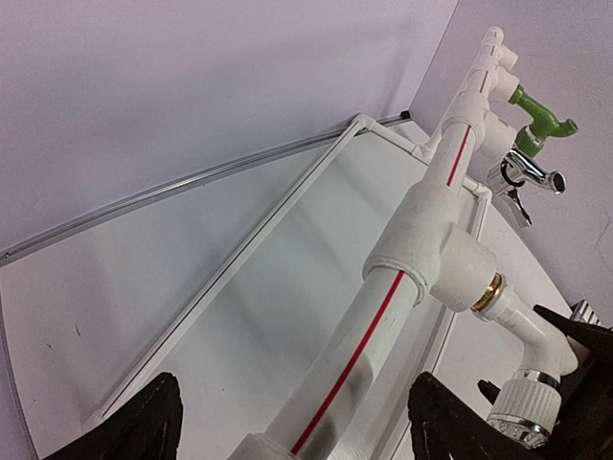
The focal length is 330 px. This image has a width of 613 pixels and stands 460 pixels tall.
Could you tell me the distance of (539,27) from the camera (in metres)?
0.493

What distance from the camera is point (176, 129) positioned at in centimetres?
55.9

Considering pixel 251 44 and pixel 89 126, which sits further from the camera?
pixel 251 44

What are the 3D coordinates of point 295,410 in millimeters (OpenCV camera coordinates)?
(-1, 67, 105)

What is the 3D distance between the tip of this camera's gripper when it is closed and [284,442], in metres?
0.024

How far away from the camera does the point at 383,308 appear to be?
128 millimetres

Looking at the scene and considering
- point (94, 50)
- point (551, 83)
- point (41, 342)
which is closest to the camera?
point (94, 50)

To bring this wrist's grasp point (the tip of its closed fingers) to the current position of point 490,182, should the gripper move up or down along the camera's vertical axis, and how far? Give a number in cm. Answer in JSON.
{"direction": "up", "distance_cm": 9.3}

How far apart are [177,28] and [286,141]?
0.401m

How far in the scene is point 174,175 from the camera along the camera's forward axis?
64.7 cm

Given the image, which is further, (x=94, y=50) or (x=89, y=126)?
(x=89, y=126)

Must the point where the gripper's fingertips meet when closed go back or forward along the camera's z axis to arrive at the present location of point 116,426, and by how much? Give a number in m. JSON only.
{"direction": "back", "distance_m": 0.034}

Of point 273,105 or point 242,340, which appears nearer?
point 242,340

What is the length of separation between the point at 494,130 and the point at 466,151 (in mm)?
56

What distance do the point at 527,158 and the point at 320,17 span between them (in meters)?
0.465

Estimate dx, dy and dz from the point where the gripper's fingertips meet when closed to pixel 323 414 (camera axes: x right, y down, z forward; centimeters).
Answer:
(0.9, 1.5, 0.8)

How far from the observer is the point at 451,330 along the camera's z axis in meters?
0.540

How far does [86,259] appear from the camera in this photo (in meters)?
0.514

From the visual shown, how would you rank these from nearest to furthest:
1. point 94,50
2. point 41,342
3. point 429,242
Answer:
point 429,242 < point 94,50 < point 41,342

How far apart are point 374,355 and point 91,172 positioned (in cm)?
58.2

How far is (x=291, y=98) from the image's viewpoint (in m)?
0.660

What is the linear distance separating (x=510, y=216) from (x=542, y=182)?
0.632 m

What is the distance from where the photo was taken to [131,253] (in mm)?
539

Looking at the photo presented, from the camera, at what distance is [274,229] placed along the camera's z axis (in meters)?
0.611

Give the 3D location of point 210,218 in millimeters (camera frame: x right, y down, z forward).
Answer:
(-167, -12, 608)

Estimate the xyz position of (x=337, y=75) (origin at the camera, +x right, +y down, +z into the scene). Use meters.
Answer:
(0.088, -0.332, 0.673)

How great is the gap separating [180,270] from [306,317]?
22.9 centimetres
